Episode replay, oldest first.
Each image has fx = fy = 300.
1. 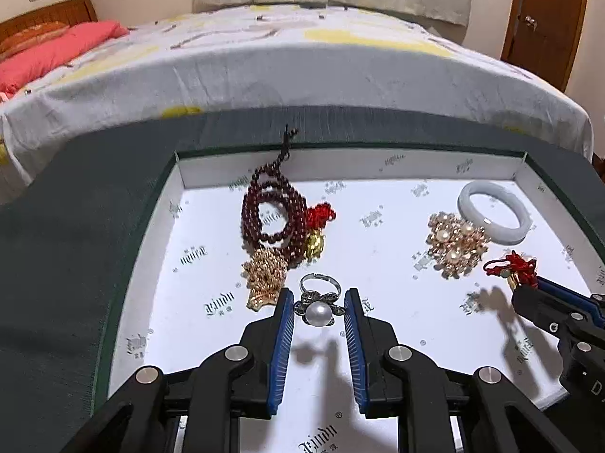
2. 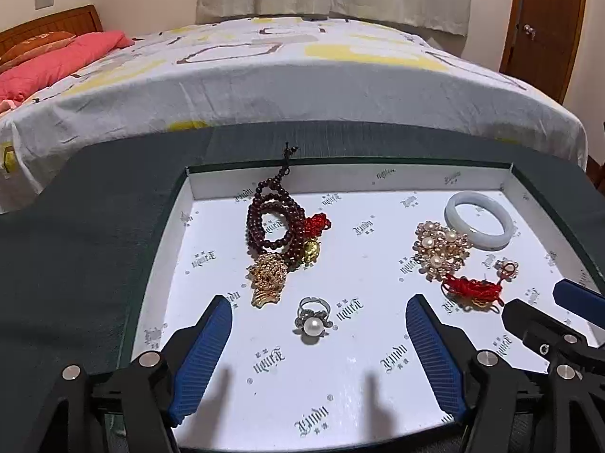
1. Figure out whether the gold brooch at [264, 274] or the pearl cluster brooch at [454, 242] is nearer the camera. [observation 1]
the gold brooch
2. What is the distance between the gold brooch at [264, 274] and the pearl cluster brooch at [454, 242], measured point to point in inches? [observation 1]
4.9 inches
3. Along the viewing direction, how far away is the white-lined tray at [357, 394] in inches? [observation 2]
5.4 inches
